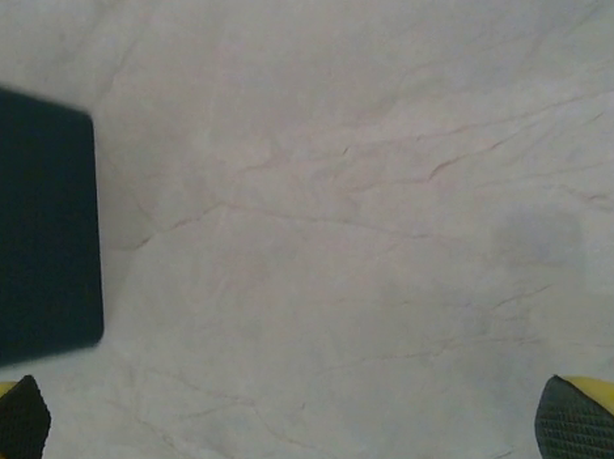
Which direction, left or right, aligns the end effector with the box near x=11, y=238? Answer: I'd say left.
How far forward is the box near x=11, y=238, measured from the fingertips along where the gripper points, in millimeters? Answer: Around 116 millimeters forward.
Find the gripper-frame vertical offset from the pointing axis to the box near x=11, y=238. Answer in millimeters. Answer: Move the gripper 30 millimeters down.
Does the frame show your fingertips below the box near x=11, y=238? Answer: Yes.
